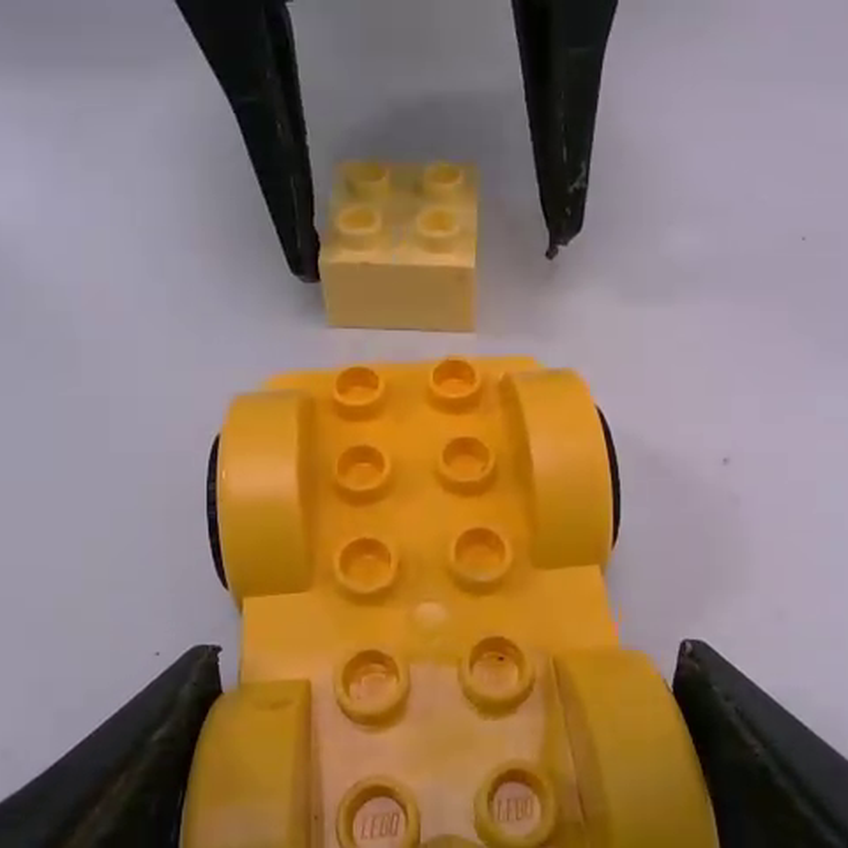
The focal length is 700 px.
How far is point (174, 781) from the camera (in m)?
0.07
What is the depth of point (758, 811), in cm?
6.9
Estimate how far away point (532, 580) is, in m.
0.10
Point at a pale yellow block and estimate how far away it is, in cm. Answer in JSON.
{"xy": [398, 288], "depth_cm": 14.6}
